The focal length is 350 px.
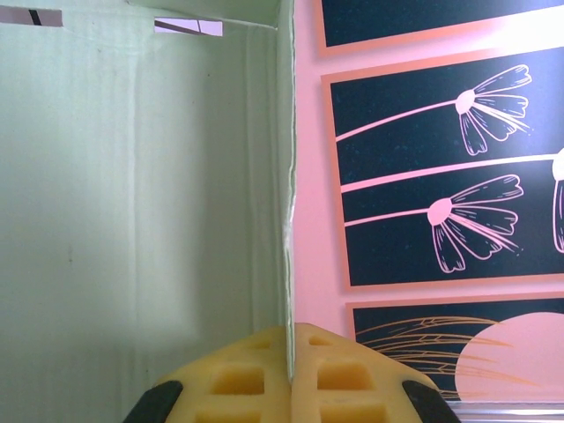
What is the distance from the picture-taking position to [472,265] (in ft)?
1.70

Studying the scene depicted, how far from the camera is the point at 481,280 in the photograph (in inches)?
20.74

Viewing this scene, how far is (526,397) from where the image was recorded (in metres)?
0.60

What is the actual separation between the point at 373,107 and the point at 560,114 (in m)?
0.23

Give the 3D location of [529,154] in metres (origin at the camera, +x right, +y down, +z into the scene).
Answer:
(0.324, -0.079, 0.451)

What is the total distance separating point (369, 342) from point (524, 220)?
0.998ft

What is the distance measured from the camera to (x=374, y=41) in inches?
16.67

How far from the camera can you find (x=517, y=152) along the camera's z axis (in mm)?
452

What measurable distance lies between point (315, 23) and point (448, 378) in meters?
0.61

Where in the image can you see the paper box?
[133,221]

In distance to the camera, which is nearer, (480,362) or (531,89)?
(531,89)

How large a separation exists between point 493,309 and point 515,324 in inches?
1.89

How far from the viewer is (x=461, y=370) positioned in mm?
595

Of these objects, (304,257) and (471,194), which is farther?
(304,257)

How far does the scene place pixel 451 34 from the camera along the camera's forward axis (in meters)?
0.41

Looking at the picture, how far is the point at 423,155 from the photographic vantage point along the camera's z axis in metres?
0.47

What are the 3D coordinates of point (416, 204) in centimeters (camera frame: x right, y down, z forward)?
(19.2, -1.6, 49.4)

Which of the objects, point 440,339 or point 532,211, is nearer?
point 532,211
